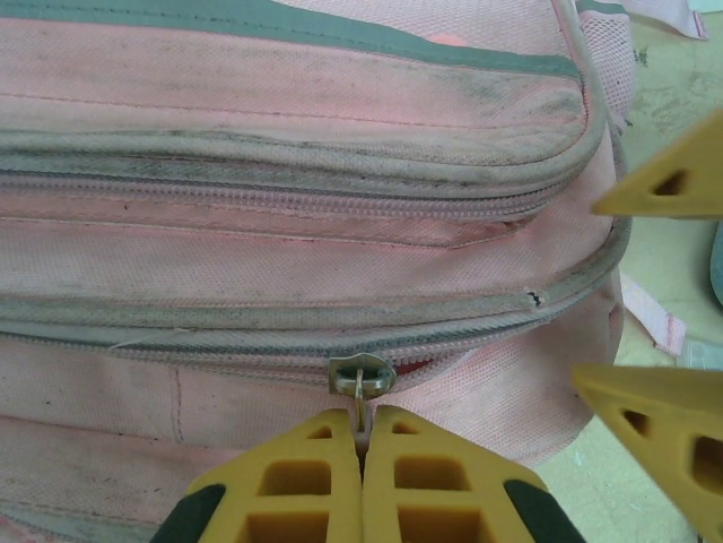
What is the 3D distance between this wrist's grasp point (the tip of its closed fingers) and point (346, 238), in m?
0.042

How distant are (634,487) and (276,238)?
270 mm

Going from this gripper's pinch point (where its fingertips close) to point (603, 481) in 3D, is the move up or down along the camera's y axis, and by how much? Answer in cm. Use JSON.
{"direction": "down", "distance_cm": 8.6}

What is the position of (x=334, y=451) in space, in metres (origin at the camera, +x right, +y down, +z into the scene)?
(-0.004, 0.030, 0.073)

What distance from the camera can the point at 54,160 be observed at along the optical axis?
3.36 inches

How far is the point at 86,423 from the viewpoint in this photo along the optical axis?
95mm

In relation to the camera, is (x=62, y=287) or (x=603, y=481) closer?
(x=62, y=287)

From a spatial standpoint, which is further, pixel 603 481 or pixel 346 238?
pixel 603 481

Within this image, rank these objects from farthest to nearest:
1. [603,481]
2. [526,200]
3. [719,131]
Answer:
[603,481] → [526,200] → [719,131]

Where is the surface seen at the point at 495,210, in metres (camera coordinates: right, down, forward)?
(0.032, -0.013, 0.103)

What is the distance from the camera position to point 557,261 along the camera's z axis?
106mm

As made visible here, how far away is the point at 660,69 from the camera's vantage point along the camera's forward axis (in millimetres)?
367

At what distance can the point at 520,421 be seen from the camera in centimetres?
10.9

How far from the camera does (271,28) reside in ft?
0.348

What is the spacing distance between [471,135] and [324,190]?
0.041 meters

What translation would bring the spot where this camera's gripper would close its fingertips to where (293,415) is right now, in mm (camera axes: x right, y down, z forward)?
(-14, -3, 0)

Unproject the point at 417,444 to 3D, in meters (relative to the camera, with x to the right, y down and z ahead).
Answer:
(0.010, 0.030, 0.075)

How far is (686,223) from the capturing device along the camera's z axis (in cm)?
32.4

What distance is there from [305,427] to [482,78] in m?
0.096

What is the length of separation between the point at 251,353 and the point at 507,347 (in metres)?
0.063

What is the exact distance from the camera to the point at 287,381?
0.091 m

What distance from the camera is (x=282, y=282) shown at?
9.2 centimetres

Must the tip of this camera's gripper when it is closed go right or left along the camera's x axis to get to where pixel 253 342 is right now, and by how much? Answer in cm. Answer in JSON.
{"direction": "left", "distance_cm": 2.1}

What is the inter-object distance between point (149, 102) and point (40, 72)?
0.076ft

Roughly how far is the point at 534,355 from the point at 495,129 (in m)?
0.058

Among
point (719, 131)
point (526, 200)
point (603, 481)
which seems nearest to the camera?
point (719, 131)

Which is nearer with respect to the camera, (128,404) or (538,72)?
(128,404)
